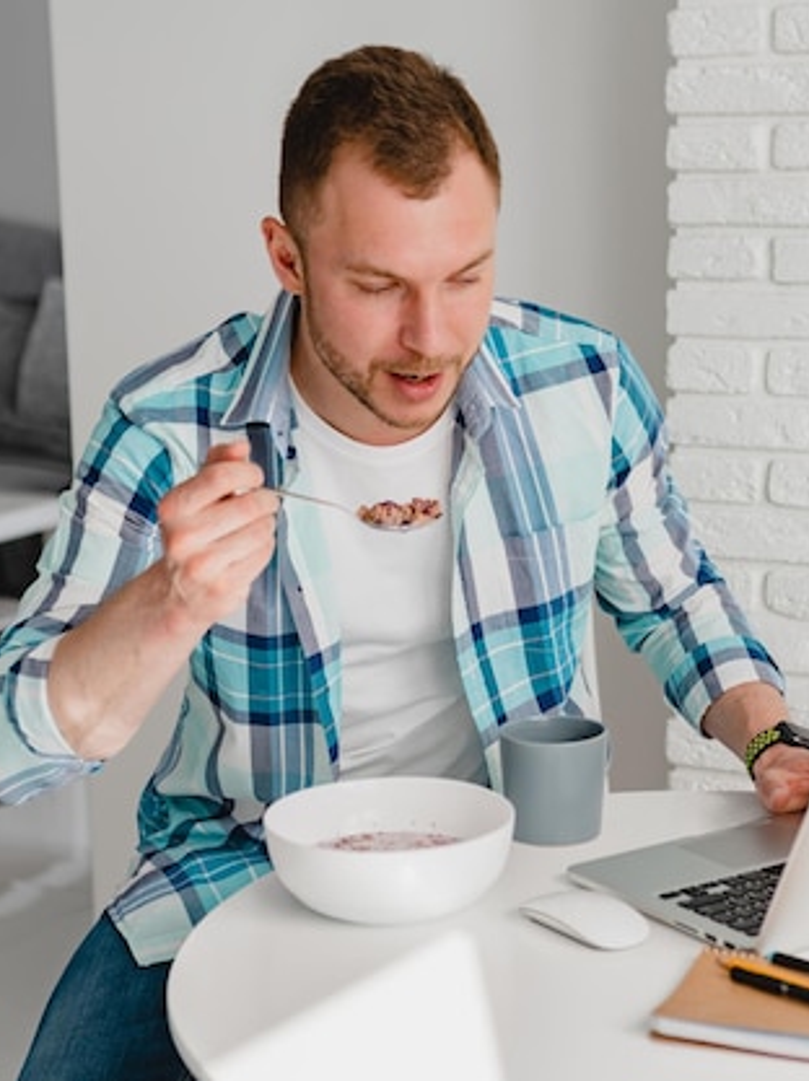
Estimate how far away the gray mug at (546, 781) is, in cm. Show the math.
Opposite edges: (553, 716), (553, 847)
Real size ~ 9.6 cm
Size in the image = 847 - 716 = 131 px
Focal length ~ 1950 px
Distance from the camera = focal length * real size / size in the image = 1950 * 9.6 / 131 = 142.9 cm
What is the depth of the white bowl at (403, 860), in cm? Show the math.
Opposite edges: (265, 841), (514, 841)
Real size ~ 16.4 cm
Size in the image = 514 - 265 = 249 px
Distance from the camera = focal length * real size / size in the image = 1950 * 16.4 / 249 = 128.4 cm
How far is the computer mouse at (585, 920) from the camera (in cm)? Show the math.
Opposite edges: (541, 896), (644, 942)
Real size ~ 7.3 cm
Size in the image = sqrt((644 - 541)**2 + (942 - 896)**2) = 113 px
Distance from the camera = focal length * real size / size in the image = 1950 * 7.3 / 113 = 126.0 cm
